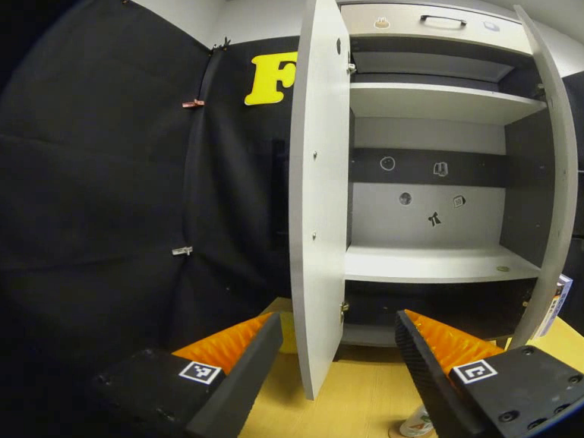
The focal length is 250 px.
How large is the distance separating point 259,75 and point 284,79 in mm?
132

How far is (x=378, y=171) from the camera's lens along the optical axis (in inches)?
27.25

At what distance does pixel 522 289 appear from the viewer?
1.242 ft

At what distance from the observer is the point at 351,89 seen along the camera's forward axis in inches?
17.82

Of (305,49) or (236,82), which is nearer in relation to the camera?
(305,49)

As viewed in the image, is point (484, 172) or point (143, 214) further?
point (143, 214)

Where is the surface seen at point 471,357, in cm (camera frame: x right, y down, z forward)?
(7.4, 7.4, 6.9)

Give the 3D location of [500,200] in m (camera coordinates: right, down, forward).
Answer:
(0.650, -0.052, 0.555)

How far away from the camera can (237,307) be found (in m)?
1.18

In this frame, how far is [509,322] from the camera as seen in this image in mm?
394

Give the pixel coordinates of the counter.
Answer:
(346,402)

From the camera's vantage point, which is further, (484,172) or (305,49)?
(484,172)

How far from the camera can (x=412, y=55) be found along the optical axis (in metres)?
0.44

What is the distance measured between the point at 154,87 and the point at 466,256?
1.27 meters

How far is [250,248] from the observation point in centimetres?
109.8

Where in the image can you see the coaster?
(398,436)

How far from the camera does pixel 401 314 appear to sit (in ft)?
0.44

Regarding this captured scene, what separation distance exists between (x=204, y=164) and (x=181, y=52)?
0.62 metres

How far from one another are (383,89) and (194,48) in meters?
1.00
